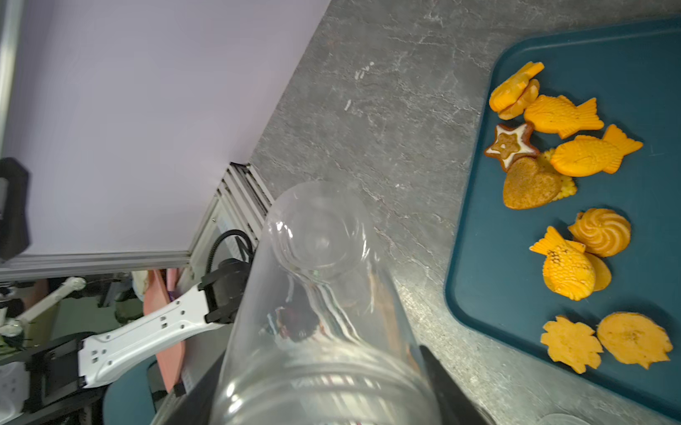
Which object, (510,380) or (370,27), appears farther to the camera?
(370,27)

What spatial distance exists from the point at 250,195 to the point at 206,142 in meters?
0.136

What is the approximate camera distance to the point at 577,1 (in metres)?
0.300

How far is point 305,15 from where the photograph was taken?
513 mm

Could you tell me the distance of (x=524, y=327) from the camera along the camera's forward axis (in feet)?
1.011

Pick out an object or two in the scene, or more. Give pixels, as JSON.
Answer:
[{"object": "teal tray", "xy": [675, 72]}, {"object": "clear jar", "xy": [321, 309]}]

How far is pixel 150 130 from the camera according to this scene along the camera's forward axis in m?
0.485

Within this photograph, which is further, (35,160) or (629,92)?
(35,160)

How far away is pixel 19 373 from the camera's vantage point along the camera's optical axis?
34.6 cm

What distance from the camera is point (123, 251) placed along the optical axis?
614 mm

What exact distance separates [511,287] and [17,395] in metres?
0.615

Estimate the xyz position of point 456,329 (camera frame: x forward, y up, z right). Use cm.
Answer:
(34.9, -13.0, 13.8)

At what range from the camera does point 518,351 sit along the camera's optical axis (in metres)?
0.300

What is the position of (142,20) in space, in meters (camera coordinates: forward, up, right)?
(0.382, 0.261, -0.289)

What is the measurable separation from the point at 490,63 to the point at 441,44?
7.1 cm

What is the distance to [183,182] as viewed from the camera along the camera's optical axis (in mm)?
595

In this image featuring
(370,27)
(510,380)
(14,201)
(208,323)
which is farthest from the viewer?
(370,27)

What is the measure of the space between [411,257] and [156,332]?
15.13 inches
